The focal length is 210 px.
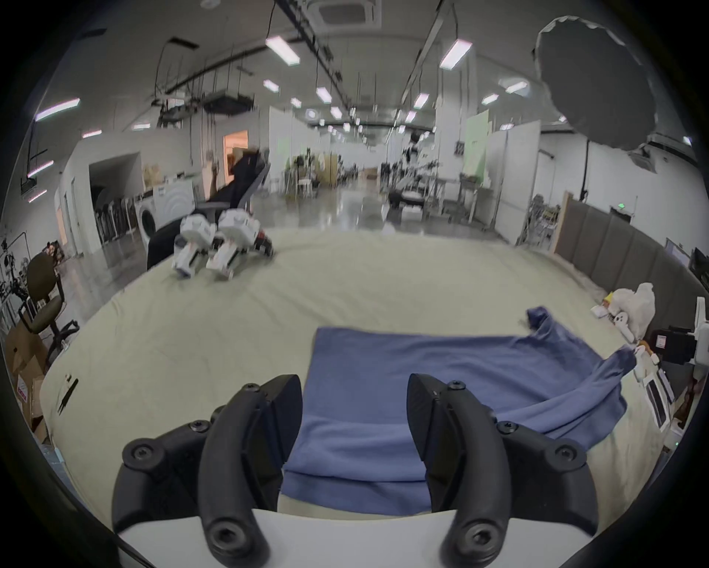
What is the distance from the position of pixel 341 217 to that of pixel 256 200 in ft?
10.306

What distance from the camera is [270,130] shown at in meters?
4.802

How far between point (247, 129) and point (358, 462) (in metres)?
7.568

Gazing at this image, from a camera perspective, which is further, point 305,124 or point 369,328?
point 305,124

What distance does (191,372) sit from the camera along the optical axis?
265mm

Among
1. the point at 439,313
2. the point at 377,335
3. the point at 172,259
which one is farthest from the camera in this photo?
the point at 172,259

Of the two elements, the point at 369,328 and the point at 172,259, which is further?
the point at 172,259

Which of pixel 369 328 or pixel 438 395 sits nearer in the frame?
pixel 438 395

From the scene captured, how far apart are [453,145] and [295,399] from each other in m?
6.236

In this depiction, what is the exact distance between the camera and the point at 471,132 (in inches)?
117.54

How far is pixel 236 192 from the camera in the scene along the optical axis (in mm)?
1279

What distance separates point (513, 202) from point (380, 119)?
18.506 ft

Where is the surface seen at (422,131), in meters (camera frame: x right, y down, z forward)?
(2.193, -5.005, 5.410)

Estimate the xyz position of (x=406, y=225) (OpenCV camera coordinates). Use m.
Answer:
(0.761, -0.871, 2.940)

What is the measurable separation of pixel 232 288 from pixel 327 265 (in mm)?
281

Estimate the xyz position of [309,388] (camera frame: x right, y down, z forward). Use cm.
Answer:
(-6.5, 15.0, 27.4)

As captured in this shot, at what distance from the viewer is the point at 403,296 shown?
0.493 meters

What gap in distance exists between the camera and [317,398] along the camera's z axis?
0.261 m

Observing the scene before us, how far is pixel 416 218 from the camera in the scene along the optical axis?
3.153 m

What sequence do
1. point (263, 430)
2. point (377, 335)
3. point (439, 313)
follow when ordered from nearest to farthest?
point (263, 430) → point (377, 335) → point (439, 313)

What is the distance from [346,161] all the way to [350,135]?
1.061 meters

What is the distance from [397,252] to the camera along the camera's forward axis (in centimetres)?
73.4

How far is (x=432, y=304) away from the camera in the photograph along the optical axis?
46.7 centimetres
